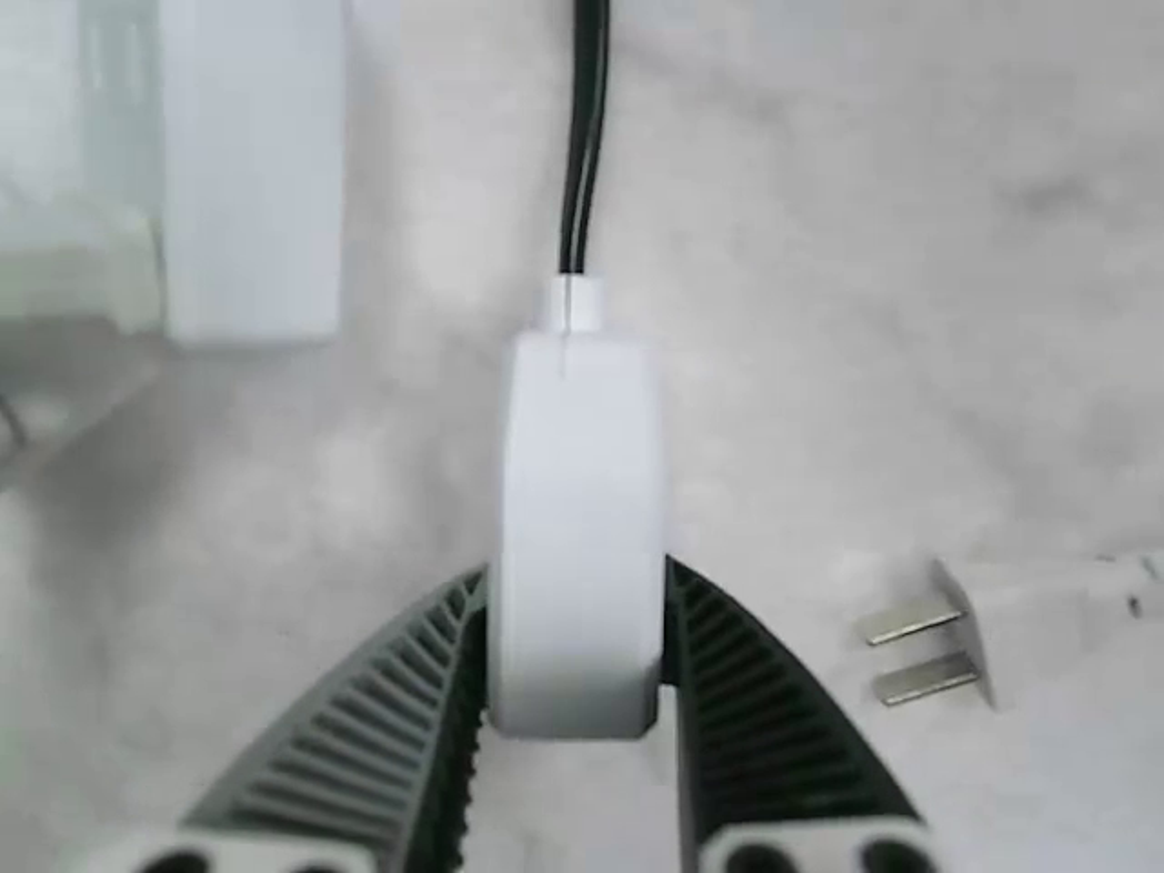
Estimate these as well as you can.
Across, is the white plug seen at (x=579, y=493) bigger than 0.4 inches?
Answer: Yes.
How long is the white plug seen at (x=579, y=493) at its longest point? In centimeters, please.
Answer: Estimated 5.8 centimeters.
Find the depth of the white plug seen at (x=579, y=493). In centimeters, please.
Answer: Somewhere near 10.2 centimeters.
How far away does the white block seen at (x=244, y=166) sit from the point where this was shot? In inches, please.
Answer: The depth is 3.6 inches.
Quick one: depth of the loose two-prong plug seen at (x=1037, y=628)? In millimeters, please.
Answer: Around 126 millimeters.
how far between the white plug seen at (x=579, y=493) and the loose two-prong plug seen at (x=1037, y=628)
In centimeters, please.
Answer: The distance is about 7.7 centimeters.
